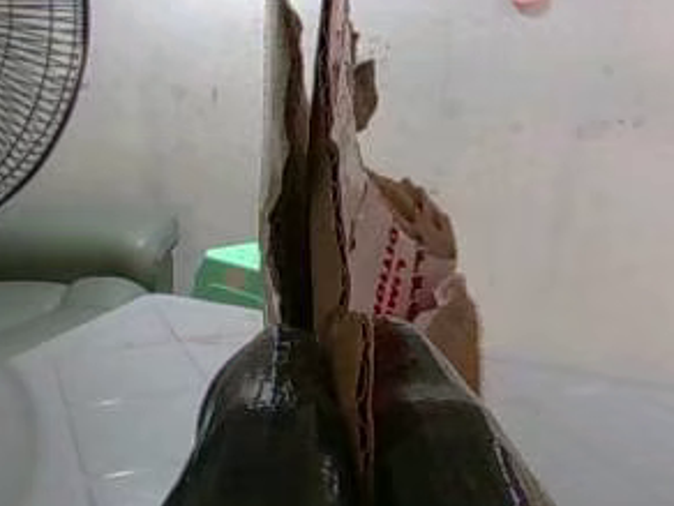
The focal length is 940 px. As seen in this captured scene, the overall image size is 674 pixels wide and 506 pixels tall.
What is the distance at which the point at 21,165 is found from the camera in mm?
807

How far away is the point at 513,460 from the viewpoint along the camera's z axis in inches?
2.74

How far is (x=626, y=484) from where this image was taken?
59.2 centimetres

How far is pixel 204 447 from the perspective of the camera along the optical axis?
70mm

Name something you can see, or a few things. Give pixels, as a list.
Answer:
- held cardboard [315, 98]
